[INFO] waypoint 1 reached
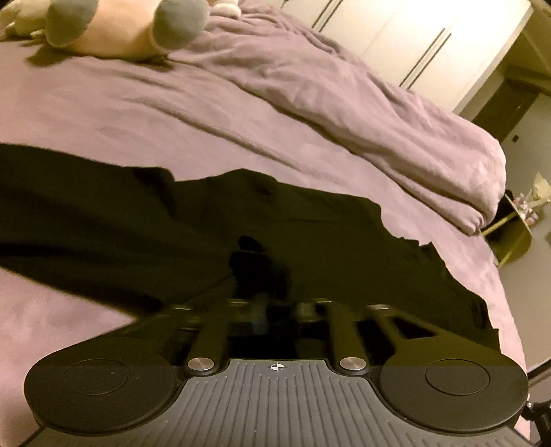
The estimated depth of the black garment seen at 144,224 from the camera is 0.162 m.
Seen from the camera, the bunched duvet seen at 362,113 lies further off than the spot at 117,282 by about 0.358 m.
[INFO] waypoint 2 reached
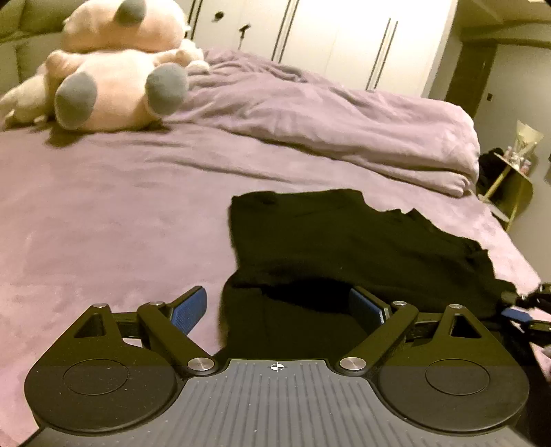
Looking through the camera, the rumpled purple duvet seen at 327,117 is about 0.622 m away.
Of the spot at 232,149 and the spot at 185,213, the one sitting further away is the spot at 232,149.
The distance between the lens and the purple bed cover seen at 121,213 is 0.266 m.
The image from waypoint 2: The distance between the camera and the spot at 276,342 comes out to 0.179 m.
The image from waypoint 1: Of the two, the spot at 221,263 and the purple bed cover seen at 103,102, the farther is the purple bed cover seen at 103,102.
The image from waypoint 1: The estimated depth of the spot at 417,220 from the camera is 0.431 m.
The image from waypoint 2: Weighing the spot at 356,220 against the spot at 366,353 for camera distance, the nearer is the spot at 366,353.
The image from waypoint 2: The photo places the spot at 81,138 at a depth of 0.391 m.
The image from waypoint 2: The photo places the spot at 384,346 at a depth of 0.067 m.
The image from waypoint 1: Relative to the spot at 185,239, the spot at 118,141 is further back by 0.032 m.
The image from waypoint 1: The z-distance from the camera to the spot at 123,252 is 0.134 m.
